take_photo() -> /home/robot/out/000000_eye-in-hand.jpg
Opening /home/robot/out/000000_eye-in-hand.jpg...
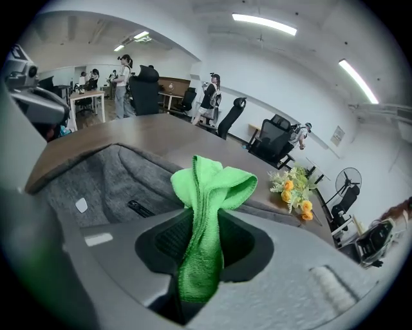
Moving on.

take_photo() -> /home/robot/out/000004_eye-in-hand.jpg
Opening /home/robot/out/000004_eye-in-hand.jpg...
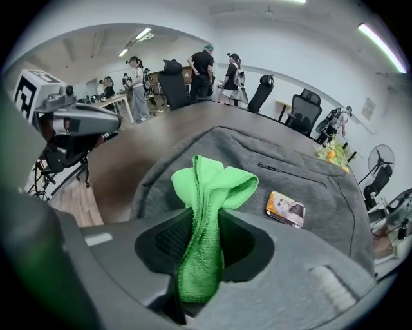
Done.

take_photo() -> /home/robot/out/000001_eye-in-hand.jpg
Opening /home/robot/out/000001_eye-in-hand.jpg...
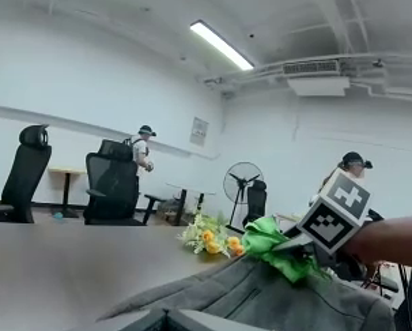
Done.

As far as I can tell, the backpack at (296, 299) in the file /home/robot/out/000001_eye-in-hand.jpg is 29.6 centimeters from the camera.
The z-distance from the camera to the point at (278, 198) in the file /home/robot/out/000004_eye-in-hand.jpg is 12.9 centimeters.
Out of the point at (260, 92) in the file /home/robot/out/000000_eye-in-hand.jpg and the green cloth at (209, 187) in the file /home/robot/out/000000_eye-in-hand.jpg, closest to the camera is the green cloth at (209, 187) in the file /home/robot/out/000000_eye-in-hand.jpg.
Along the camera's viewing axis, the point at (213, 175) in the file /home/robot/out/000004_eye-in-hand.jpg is 11.0 centimeters out.
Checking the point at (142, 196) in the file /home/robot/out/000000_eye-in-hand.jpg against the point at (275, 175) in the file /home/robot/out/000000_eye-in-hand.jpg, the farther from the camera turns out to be the point at (275, 175) in the file /home/robot/out/000000_eye-in-hand.jpg.
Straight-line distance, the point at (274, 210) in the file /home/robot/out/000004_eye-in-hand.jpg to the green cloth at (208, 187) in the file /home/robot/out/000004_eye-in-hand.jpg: 11.2 centimeters.
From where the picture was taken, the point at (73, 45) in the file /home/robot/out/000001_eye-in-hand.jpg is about 259.0 centimeters away.
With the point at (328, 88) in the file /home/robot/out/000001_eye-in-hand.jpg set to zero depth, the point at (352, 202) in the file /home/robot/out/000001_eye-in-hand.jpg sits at -291.5 centimeters.
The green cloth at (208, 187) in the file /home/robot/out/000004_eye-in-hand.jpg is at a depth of 9.7 centimeters.
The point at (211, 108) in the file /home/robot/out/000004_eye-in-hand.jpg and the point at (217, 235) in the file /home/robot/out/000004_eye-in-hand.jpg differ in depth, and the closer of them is the point at (217, 235) in the file /home/robot/out/000004_eye-in-hand.jpg.
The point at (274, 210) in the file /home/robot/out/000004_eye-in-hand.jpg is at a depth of 11.9 centimeters.
